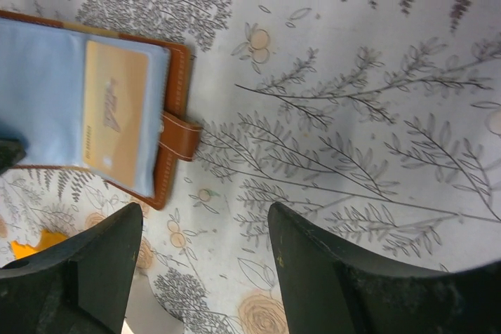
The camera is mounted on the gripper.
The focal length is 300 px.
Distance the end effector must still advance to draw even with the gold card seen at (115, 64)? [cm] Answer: 8.6 centimeters
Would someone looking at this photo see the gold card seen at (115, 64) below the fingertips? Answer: no
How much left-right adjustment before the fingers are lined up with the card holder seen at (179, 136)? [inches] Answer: 0.6 inches to the left
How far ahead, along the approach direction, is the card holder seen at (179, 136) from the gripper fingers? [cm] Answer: 4.8 centimeters
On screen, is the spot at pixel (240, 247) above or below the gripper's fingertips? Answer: below
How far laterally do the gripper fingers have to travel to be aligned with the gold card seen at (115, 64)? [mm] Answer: 55 millimeters to the left
